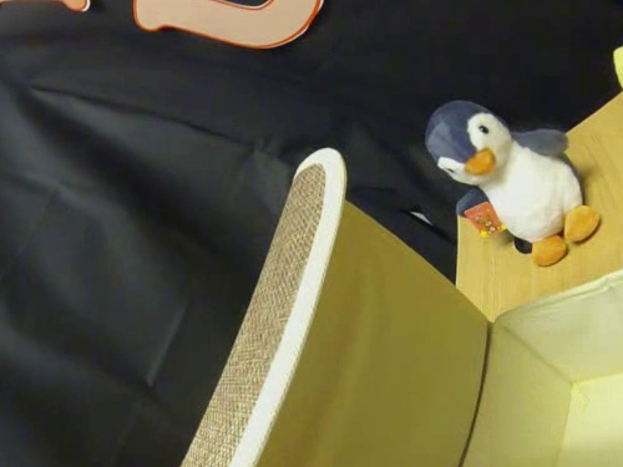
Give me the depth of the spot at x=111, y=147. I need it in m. Its depth is about 0.895 m.
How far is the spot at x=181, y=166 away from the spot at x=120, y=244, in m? My estimate is 0.261 m.
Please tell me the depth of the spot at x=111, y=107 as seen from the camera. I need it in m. It's about 0.928 m away.
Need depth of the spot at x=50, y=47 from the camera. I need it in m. I'd estimate 0.797 m.
